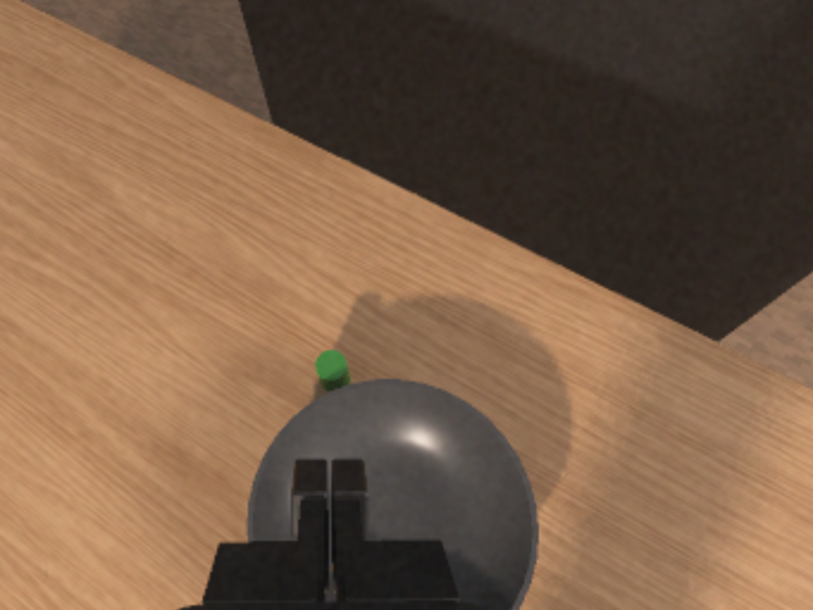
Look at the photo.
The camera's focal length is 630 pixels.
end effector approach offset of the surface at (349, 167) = 13.2 in
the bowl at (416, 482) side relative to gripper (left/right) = Right
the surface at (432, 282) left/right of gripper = Right
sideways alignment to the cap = 0.1 in right
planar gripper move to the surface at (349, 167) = 0.6 in right, 2.8 in up
